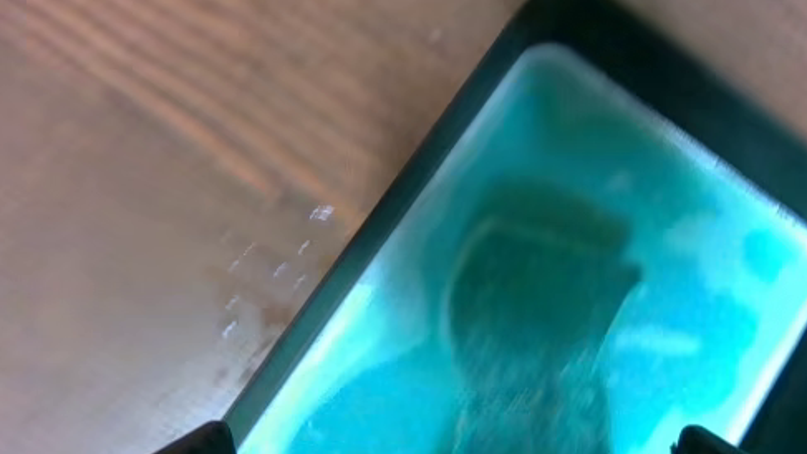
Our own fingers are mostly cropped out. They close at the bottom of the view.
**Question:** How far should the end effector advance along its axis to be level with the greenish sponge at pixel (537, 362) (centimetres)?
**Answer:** approximately 9 centimetres

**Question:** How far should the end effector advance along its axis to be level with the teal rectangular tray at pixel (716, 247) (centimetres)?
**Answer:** approximately 14 centimetres

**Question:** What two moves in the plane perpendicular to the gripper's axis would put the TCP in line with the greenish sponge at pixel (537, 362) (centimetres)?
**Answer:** 3 centimetres to the right, 4 centimetres down

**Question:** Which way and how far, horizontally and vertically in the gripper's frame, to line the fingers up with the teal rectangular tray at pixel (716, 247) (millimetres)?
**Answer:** 115 millimetres to the right, 25 millimetres down

